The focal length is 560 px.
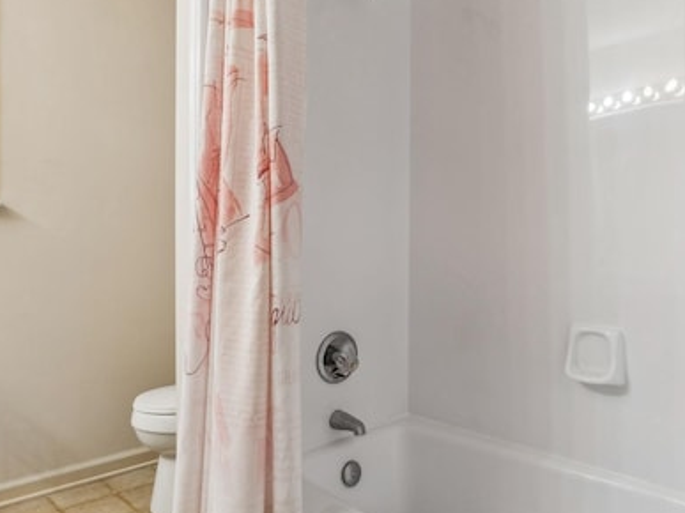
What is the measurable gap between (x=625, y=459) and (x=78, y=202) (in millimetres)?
2286

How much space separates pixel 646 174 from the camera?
1394mm

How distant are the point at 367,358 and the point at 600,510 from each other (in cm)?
84

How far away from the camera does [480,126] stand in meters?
1.79

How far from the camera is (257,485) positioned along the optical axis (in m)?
1.27

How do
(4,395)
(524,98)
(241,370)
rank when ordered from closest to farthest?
1. (241,370)
2. (524,98)
3. (4,395)

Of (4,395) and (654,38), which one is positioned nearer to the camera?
(654,38)

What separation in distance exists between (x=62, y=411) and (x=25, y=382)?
0.62 ft

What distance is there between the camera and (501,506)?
64.8 inches

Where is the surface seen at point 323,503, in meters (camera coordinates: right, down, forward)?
(-0.04, 0.61, 1.40)

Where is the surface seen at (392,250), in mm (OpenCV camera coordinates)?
(184, -22, 1982)

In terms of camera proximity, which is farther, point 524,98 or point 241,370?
point 524,98

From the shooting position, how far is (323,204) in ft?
5.88

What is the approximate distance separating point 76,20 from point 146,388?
5.32 feet

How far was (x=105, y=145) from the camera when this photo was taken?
256cm

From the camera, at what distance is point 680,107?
1328mm

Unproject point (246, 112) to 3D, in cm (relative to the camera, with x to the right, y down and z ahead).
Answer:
(-22, -34, 135)

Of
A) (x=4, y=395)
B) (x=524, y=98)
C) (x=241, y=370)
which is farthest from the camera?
(x=4, y=395)

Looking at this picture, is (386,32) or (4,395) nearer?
(386,32)

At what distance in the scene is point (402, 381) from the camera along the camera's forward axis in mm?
2026

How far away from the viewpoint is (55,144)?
244 centimetres

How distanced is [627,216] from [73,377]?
226 centimetres

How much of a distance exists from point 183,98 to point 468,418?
1.34m
